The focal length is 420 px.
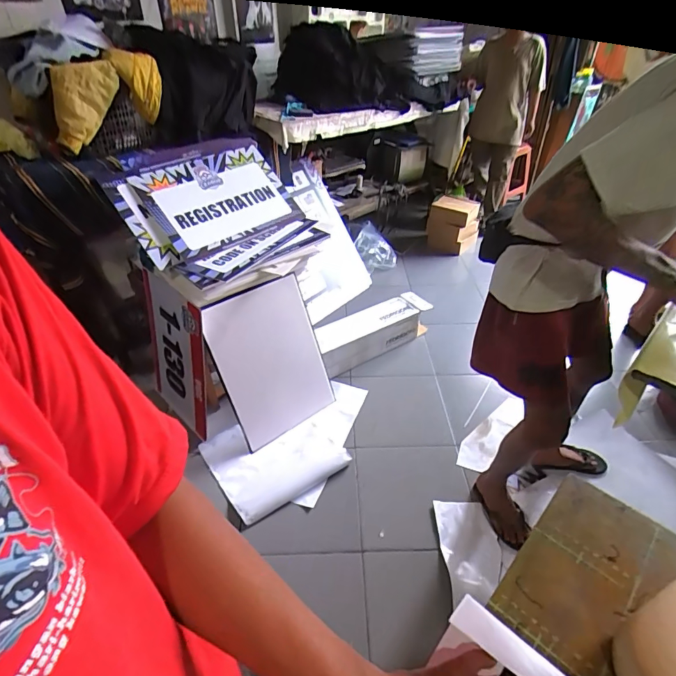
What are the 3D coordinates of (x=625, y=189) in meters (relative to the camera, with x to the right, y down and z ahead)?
(0.444, -0.230, 0.655)

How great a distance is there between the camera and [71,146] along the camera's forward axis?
4.622 ft

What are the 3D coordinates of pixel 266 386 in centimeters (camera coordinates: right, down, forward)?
(-27.3, 18.5, 162.1)

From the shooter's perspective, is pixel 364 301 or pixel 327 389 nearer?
pixel 327 389

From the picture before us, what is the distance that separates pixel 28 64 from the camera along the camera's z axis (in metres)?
1.36

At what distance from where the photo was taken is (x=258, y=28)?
6.696 feet

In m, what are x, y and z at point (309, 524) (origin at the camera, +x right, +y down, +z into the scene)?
(-0.095, 0.629, 1.433)

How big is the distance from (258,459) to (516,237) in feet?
3.87

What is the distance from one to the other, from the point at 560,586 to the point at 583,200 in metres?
0.52

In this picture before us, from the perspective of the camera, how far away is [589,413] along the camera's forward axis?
5.970 ft

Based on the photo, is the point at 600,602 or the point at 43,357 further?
the point at 600,602

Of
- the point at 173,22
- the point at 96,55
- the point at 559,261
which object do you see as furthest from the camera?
the point at 173,22

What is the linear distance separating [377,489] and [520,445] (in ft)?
1.78

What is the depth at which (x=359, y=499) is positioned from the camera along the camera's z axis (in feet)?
4.86

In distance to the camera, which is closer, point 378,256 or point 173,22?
point 173,22

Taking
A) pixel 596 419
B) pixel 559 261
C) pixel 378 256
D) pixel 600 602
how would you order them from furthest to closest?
pixel 378 256, pixel 596 419, pixel 559 261, pixel 600 602

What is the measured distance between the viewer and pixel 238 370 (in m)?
1.55

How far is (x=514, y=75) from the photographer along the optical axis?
2302mm

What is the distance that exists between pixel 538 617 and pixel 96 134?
181.1cm

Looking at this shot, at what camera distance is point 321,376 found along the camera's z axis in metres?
1.72

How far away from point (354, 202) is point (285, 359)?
1464 mm

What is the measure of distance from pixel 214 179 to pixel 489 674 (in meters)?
1.73

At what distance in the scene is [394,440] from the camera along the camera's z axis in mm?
1705
